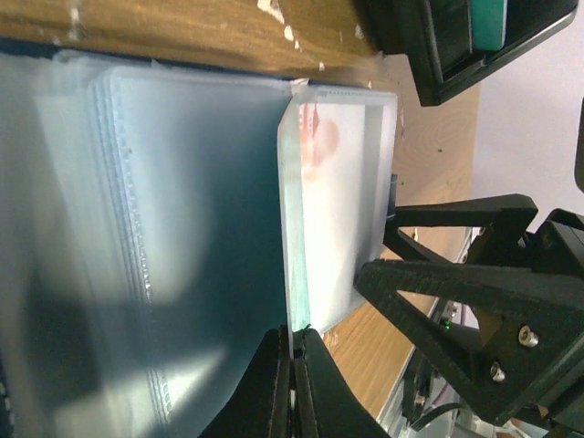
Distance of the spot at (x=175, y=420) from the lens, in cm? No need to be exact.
approximately 9 cm
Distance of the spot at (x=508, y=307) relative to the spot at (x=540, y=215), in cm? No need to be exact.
approximately 55 cm
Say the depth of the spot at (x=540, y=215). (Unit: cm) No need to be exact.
approximately 56 cm
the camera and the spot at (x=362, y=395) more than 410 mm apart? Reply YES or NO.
NO
